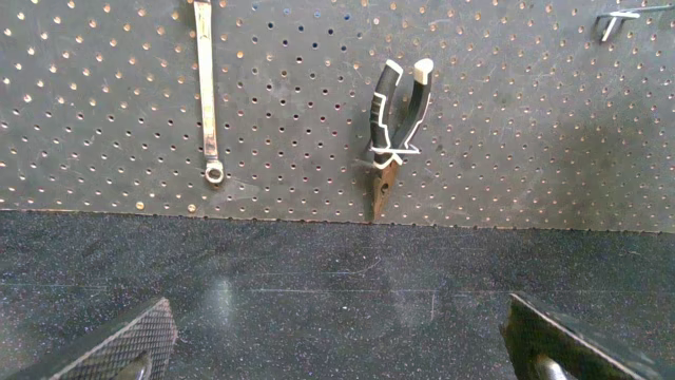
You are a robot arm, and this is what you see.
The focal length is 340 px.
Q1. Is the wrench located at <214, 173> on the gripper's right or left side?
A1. left

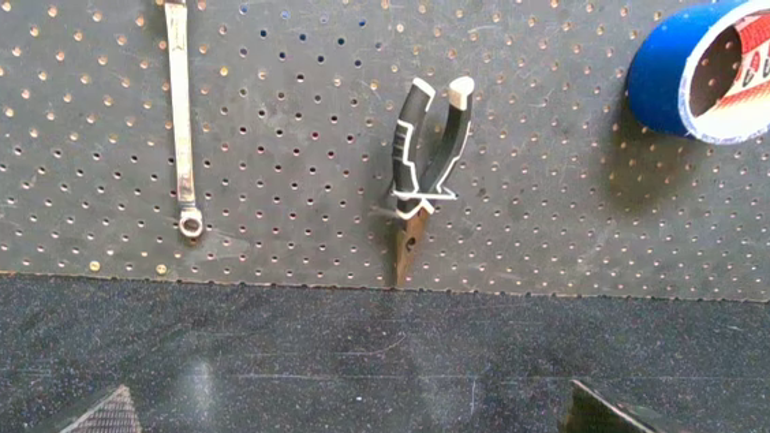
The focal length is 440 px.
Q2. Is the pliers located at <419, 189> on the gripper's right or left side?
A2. right

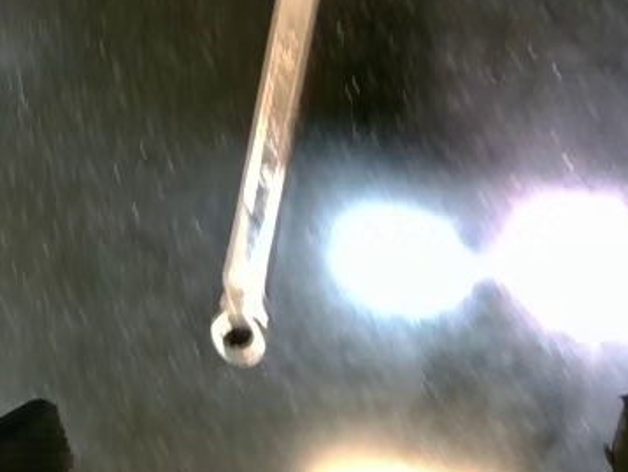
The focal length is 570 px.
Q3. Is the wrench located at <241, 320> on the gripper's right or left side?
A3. left

